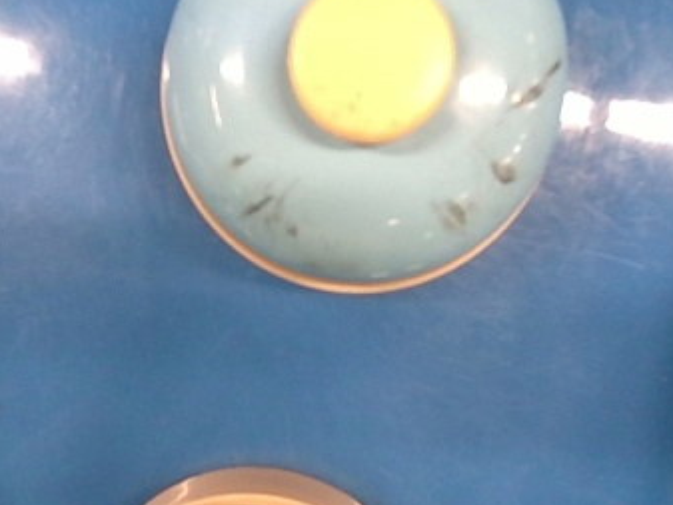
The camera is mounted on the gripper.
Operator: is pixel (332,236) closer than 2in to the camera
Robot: no
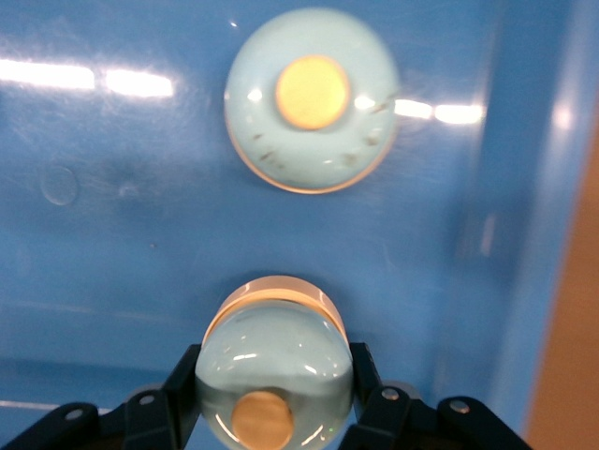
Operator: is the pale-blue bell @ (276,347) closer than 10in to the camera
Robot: yes
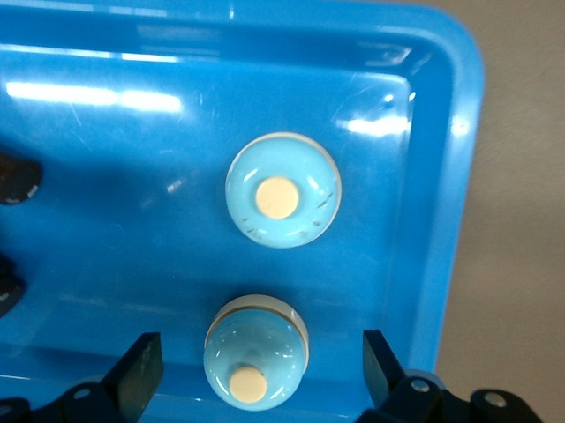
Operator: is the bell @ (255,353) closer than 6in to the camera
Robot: no
